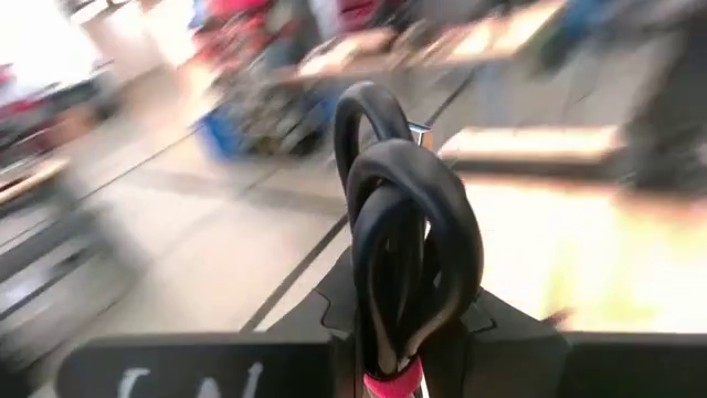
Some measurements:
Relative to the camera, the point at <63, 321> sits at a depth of 2.22 m.
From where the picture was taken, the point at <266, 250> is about 2.26 m away.
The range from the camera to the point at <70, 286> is 2.52 m.
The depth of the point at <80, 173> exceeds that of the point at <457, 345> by 3.94 m.
